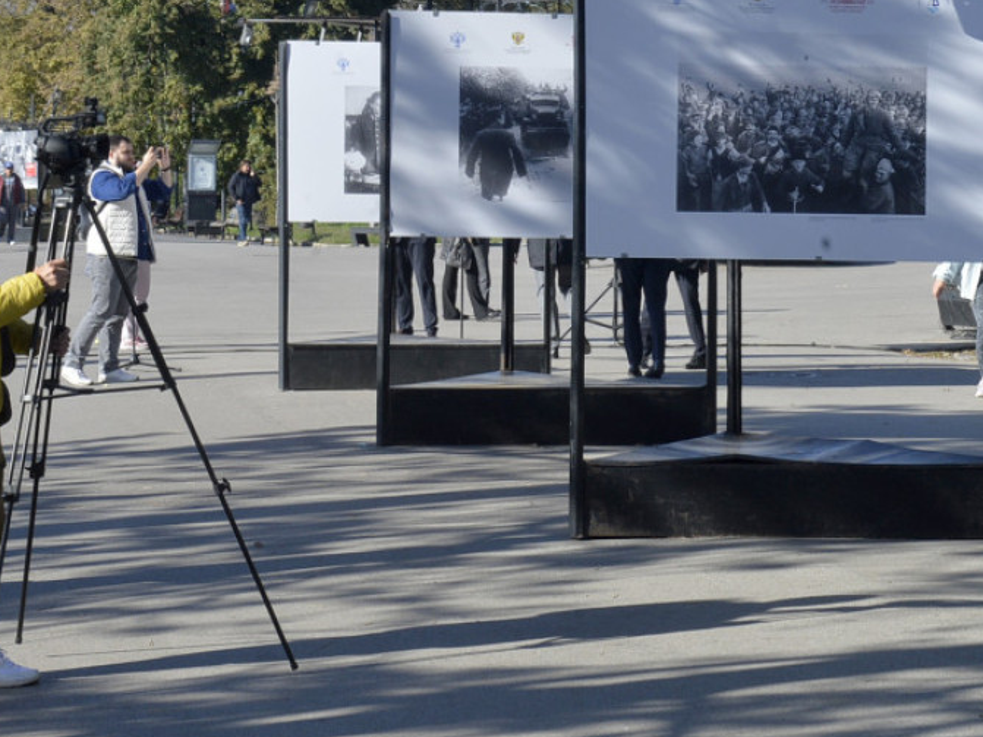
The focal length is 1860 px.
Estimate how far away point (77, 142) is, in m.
6.54
